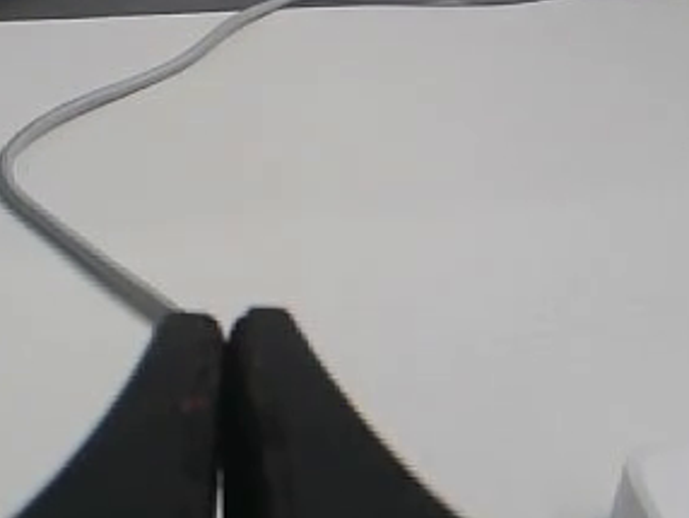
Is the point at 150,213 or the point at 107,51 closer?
the point at 150,213

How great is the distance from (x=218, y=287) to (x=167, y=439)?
378mm

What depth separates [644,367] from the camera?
0.437m

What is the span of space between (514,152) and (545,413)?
0.604ft

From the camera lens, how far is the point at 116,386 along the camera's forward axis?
41.6 cm

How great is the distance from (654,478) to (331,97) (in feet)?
1.015

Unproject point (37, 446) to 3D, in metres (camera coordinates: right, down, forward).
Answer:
(-0.100, 0.061, 0.389)

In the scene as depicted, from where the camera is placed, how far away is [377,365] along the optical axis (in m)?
0.428

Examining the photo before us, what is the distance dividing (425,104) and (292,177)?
0.103m

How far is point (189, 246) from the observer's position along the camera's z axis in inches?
19.20

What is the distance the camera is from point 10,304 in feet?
1.468

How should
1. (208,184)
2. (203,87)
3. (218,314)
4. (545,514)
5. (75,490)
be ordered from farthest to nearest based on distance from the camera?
(203,87) > (208,184) > (218,314) > (545,514) > (75,490)

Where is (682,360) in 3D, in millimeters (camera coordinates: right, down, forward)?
(118, 34, 442)

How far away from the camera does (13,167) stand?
532 millimetres

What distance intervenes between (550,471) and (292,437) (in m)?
0.312

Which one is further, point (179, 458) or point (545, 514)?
point (545, 514)

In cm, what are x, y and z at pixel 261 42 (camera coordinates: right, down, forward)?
(-4.6, -12.2, 66.1)

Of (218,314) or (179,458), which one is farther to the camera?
(218,314)

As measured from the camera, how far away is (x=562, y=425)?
16.10 inches

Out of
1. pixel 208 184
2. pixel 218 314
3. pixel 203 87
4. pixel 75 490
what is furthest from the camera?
pixel 203 87

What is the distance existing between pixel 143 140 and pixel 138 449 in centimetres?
48.4

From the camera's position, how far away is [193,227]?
19.68 inches

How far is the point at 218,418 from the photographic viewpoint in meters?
0.094
